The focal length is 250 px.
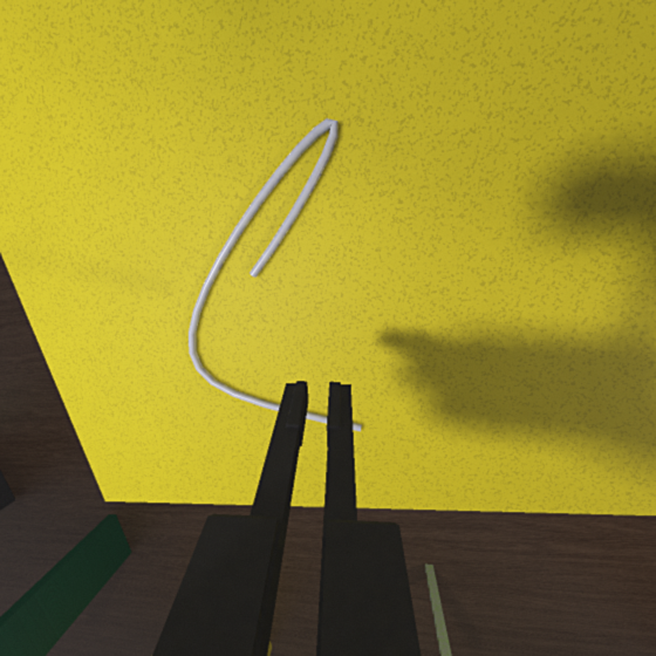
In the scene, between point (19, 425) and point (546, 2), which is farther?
point (19, 425)

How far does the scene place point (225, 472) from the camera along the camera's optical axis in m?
0.248

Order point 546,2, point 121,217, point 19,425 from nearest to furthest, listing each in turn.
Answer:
1. point 546,2
2. point 121,217
3. point 19,425

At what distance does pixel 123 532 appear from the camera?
4.977 feet

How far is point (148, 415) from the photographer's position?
0.247 meters

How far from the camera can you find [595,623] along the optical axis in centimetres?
112.0

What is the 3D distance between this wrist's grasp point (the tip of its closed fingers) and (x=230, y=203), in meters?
0.154

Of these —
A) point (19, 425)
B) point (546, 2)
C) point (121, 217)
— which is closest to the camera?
point (546, 2)

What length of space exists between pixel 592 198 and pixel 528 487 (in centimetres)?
21.0

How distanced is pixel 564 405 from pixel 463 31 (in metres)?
0.244

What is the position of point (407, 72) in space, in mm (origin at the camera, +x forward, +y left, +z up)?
(149, -47, 152)

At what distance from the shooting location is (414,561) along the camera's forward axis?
1.206 m

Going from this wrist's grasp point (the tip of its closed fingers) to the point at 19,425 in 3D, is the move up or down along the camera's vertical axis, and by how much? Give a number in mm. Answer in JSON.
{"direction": "down", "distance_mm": 535}

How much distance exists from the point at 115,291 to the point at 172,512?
173.9 cm

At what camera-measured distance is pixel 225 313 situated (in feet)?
0.677

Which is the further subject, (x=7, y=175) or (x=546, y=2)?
(x=7, y=175)

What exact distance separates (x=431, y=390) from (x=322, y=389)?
8.6 centimetres

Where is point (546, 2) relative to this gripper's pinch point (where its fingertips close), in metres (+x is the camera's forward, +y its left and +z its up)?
(0.012, -0.120, 0.202)

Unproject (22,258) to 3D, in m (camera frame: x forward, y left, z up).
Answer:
(0.227, 0.277, 0.063)

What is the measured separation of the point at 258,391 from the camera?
0.219m

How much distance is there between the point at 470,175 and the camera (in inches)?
6.14

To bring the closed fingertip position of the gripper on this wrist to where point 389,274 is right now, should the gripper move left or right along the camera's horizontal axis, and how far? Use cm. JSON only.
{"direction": "right", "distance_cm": 4.8}

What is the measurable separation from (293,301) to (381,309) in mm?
67

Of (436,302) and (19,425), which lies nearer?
(436,302)

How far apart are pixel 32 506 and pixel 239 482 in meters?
2.485

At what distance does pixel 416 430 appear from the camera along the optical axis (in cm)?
20.3

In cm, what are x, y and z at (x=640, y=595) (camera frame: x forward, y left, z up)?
(105.1, -131.1, -112.4)
